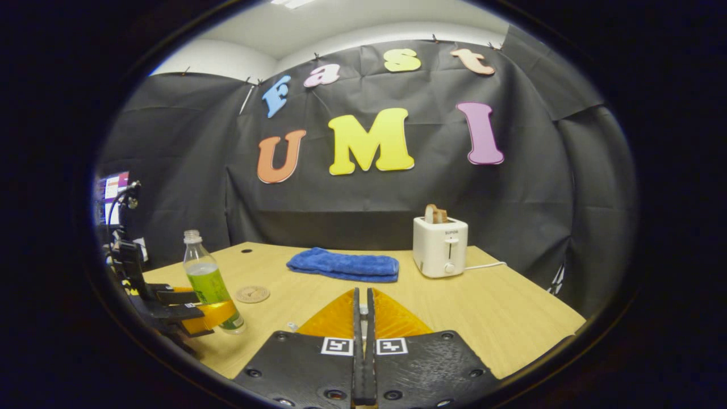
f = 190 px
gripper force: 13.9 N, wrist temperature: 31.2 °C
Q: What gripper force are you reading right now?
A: 13.9 N
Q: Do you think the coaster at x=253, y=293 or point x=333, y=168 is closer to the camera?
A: coaster at x=253, y=293
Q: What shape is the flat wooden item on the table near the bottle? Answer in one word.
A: Round
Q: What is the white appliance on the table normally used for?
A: Toasting bread
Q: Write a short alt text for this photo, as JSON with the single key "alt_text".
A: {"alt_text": "Fisheye view of a robot gripper facing a wooden table with a toaster, a blue towel and a bottle, in front of a black curtain with colourful letters."}
